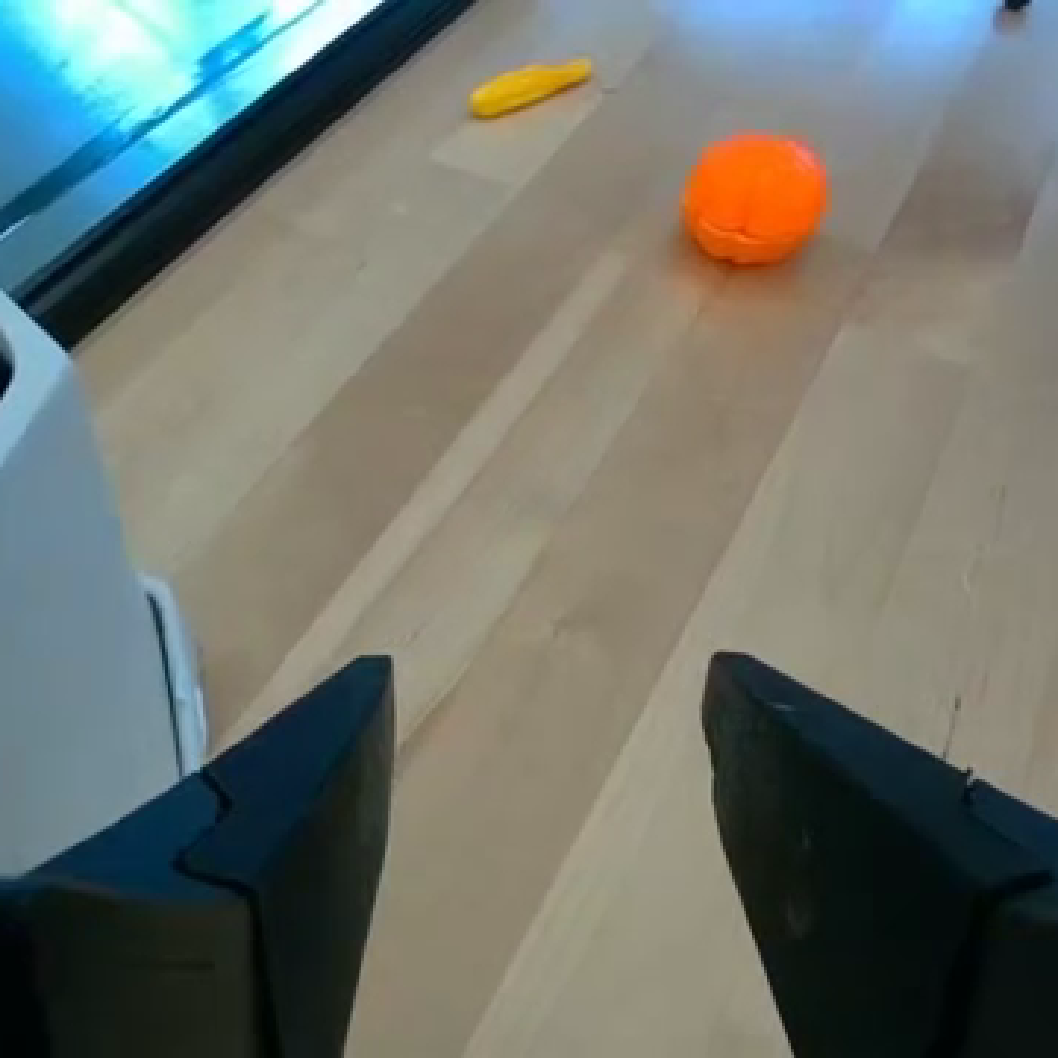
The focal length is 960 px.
> Suppose the dimpled orange ball gets bumped rightward in the photo. Does that move it toward the centre?
no
> Moving sideways, through which edge could the dimpled orange ball leave the frame after the shorter trip: left or right?
right
